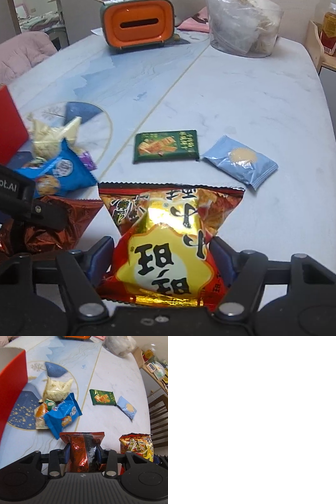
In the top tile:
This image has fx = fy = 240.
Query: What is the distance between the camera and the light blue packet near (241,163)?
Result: Approximately 10.7 in.
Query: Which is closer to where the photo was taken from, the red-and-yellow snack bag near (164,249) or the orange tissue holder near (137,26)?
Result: The red-and-yellow snack bag is closest.
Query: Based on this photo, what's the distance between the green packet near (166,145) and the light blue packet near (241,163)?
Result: Roughly 3.8 in.
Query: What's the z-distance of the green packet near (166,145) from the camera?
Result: 11.9 in, roughly.
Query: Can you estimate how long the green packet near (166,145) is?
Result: It's about 3.3 in long.
